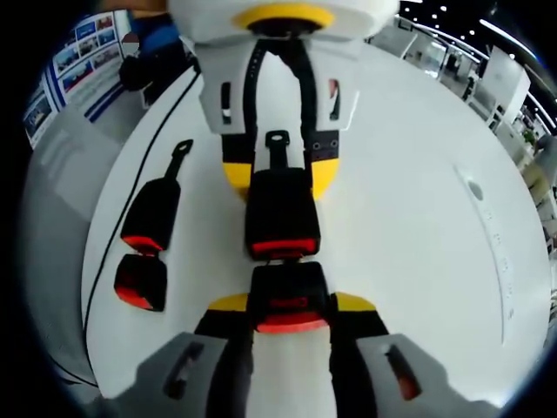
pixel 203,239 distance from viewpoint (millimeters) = 150
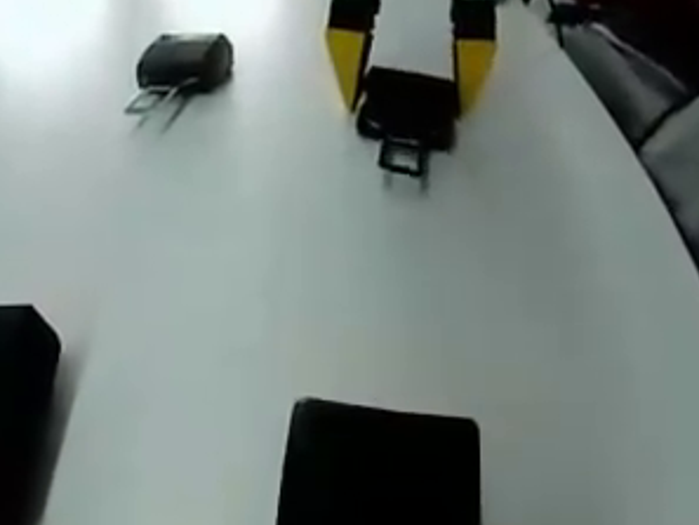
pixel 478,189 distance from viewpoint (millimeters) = 244
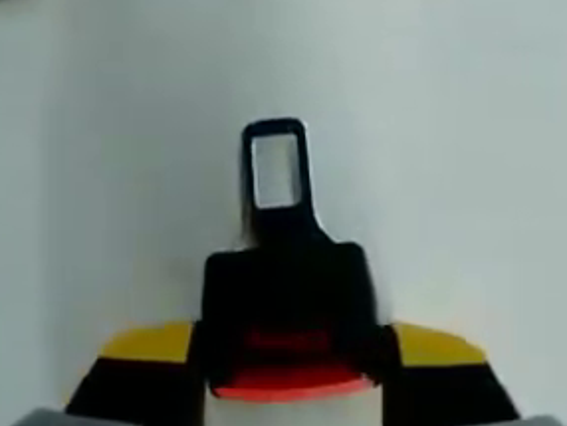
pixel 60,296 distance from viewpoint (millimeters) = 140
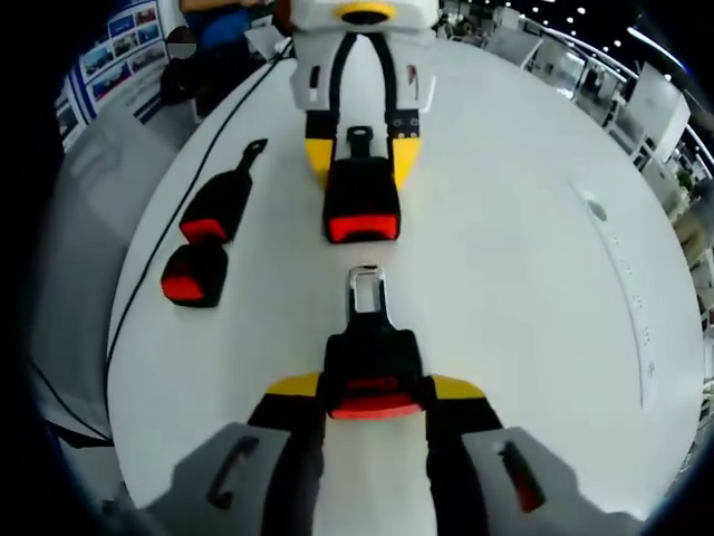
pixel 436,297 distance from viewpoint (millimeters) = 147
